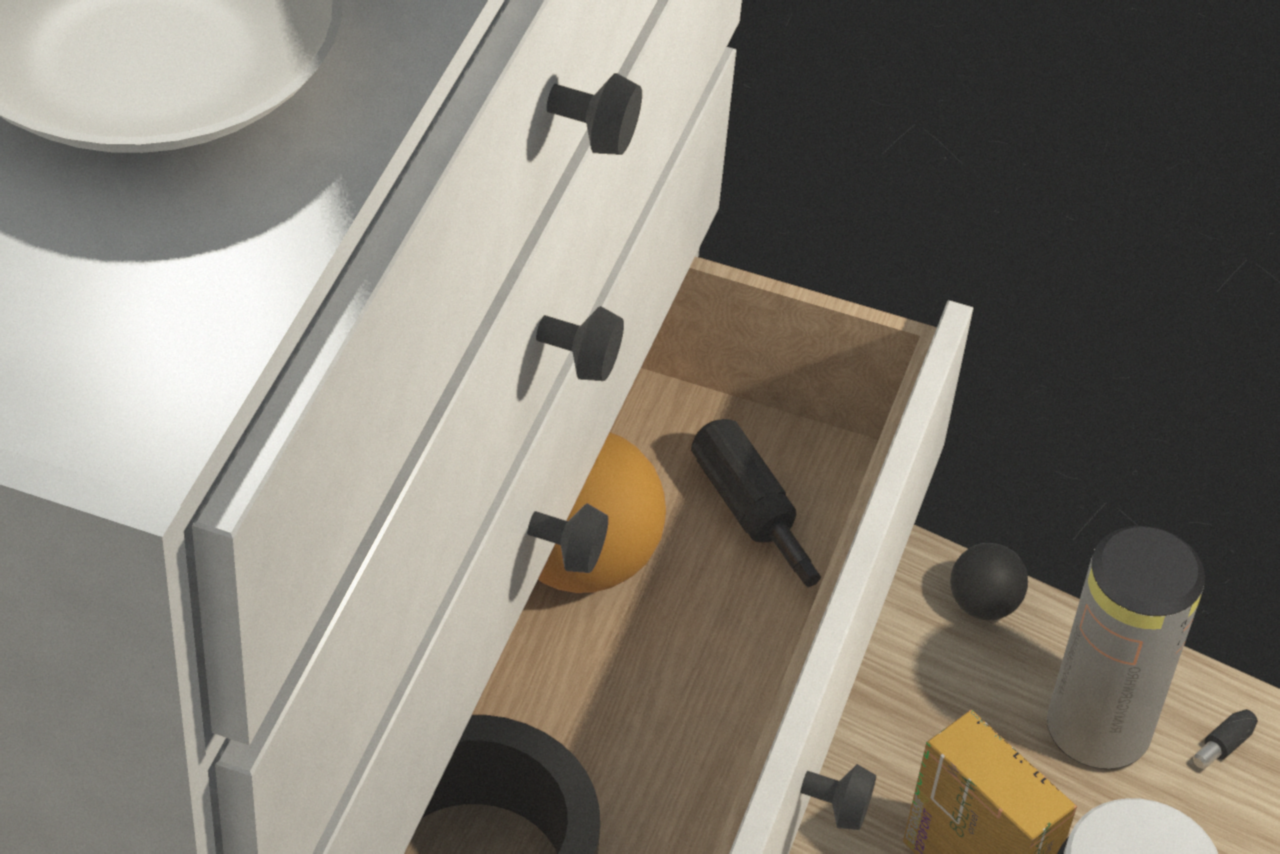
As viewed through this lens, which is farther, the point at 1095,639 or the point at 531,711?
the point at 1095,639

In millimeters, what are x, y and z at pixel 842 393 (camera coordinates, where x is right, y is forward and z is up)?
(97, 1354, 16)

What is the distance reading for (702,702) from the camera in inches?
49.64

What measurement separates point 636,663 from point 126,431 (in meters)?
0.542

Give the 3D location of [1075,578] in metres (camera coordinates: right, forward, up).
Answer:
(0.387, 2.516, -0.135)

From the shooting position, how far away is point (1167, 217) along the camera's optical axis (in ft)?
9.271

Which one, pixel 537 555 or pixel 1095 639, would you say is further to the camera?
pixel 1095 639

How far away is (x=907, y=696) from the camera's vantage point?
1.426 meters

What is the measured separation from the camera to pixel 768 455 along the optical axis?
135.8cm

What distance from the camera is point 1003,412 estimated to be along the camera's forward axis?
8.664ft

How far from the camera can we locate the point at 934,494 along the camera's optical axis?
8.433ft

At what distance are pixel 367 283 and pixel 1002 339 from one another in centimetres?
193.3

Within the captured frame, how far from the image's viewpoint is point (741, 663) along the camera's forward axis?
4.187 feet

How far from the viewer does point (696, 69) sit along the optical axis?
1.165m

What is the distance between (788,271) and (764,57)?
1.017 ft

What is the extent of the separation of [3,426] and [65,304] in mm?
47
